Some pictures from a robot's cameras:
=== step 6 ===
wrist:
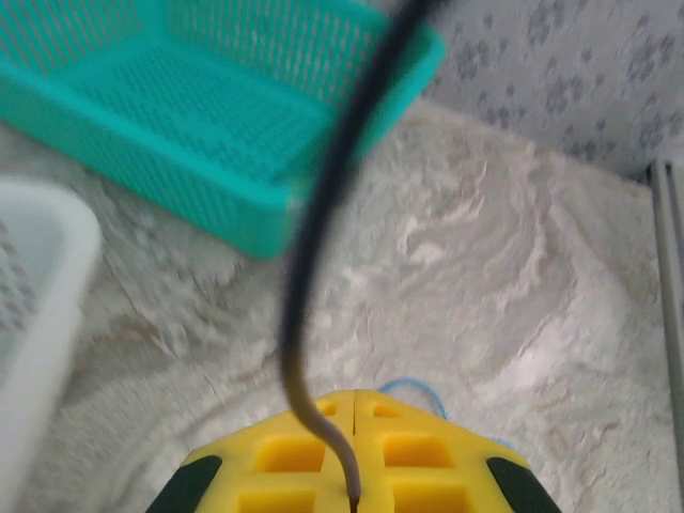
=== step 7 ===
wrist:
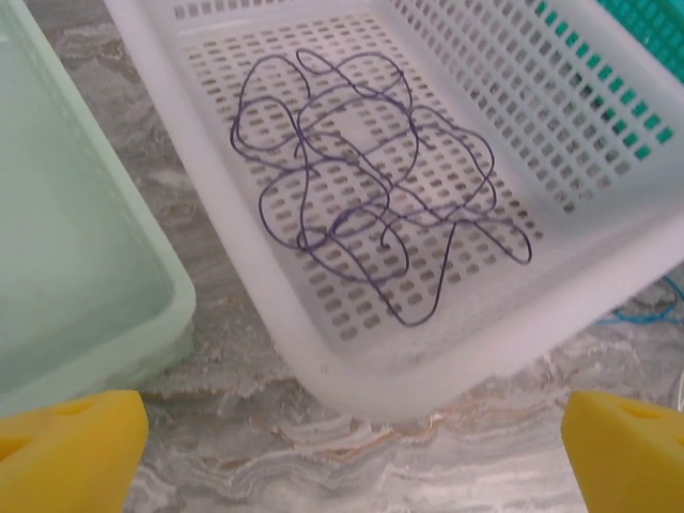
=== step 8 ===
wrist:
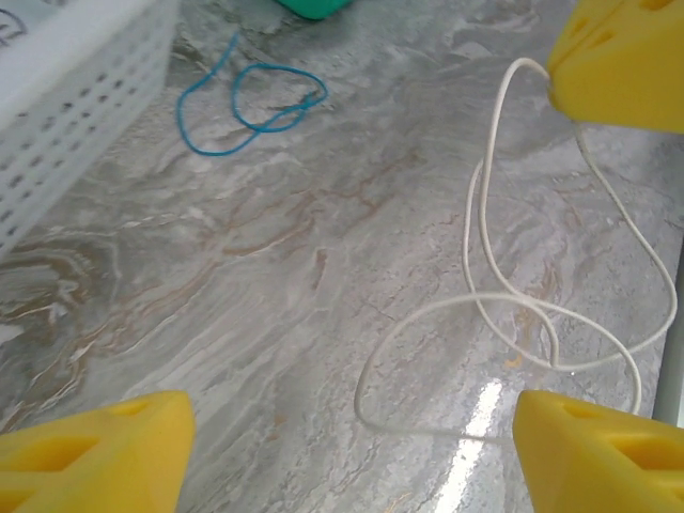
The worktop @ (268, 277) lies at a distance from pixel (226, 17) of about 20.0 cm.
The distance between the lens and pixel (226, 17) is 29.2 cm.
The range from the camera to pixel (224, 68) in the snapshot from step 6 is 45.4 cm.
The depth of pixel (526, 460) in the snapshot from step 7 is 23.2 cm.
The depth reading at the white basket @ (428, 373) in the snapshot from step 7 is 13.7 cm.
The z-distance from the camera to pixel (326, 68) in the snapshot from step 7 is 33.2 cm.
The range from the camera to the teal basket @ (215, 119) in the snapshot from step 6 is 39.9 cm.
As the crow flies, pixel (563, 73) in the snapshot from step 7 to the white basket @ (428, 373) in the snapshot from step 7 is 24.4 cm.
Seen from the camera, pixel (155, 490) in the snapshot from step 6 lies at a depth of 21.4 cm.
